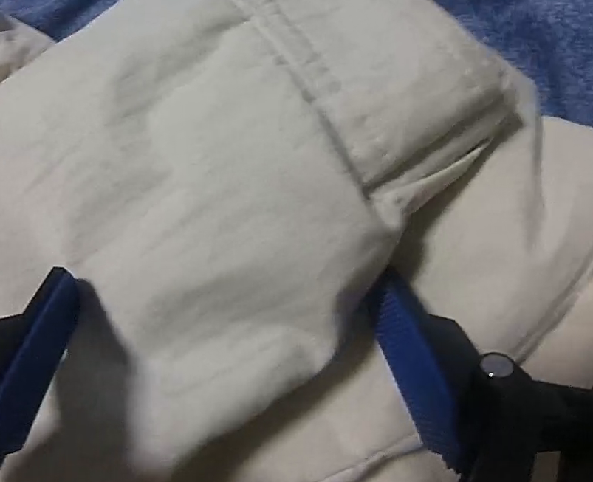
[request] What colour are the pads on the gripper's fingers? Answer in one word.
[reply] Blue
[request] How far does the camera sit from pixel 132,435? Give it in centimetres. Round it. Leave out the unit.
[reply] 10
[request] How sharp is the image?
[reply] Slightly soft and blurry
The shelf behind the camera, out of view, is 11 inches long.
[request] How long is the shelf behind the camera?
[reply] 11 inches
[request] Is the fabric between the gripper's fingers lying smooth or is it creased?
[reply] Creased and folded
